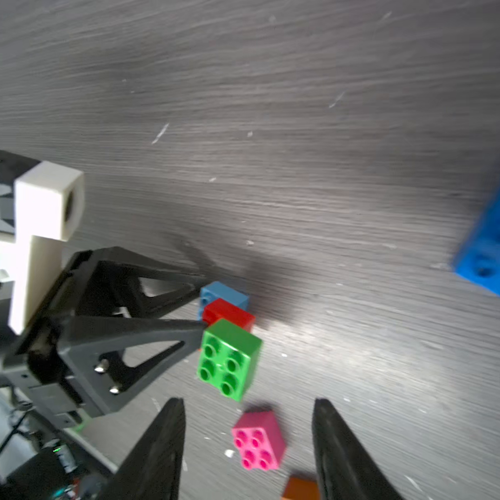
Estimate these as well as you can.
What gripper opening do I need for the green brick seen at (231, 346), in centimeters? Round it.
3 centimeters

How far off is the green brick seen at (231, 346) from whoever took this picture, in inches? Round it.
6 inches

